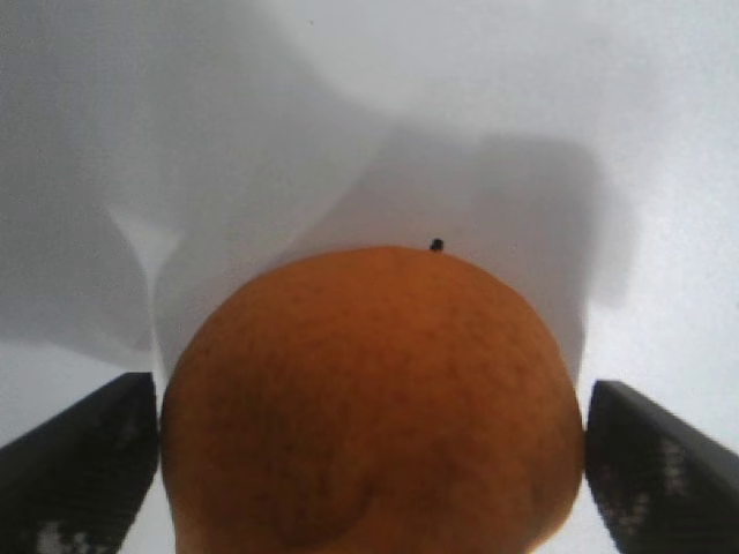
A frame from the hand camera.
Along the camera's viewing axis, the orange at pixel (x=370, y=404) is 9.7 cm out.
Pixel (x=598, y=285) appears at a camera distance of 13.1 cm.
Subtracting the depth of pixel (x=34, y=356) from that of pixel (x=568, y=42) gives -3.1 cm.
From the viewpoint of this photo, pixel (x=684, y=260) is 12.8 cm away.
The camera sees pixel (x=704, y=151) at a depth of 11.8 cm.
